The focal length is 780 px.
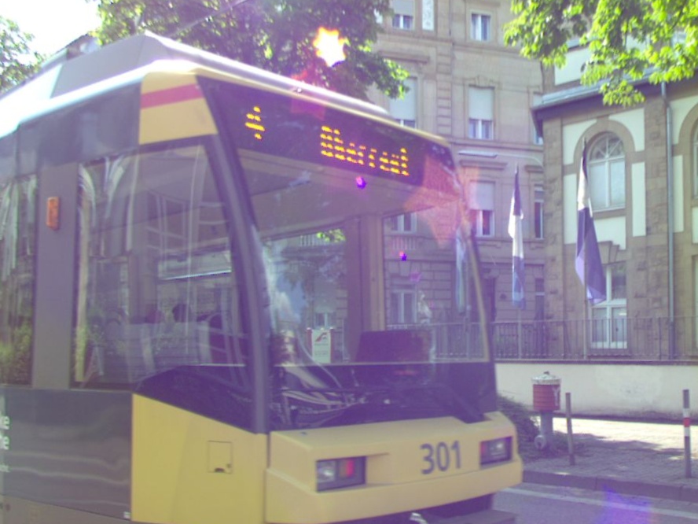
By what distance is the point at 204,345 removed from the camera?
4033mm

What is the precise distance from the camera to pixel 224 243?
7872 mm

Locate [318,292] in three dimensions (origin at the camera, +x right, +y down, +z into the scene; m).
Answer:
(-0.13, 0.14, 3.58)

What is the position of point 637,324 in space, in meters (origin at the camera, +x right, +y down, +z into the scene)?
(7.52, 1.57, 19.70)

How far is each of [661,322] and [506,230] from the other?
16.0m

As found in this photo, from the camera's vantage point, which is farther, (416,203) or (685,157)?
(685,157)

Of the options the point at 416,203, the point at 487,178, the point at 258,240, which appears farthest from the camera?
the point at 258,240

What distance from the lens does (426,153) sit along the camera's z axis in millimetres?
4664

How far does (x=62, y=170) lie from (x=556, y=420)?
10.4ft

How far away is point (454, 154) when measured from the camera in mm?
4904

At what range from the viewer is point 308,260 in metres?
3.58

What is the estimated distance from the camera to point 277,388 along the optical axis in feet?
11.5

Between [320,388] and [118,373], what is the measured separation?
1453 mm

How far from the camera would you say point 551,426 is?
4343 millimetres

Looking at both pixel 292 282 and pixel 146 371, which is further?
pixel 146 371

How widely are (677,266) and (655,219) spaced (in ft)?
4.27

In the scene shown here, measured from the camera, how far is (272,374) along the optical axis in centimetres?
368

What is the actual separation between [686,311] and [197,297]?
689 inches

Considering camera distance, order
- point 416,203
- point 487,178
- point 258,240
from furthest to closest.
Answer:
1. point 258,240
2. point 416,203
3. point 487,178

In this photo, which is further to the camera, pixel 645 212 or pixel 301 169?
pixel 645 212

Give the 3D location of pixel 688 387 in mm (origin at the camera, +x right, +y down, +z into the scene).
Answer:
(5702, 2034, 12547)

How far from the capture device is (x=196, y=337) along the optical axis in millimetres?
4099

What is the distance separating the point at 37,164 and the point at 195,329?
1.54m
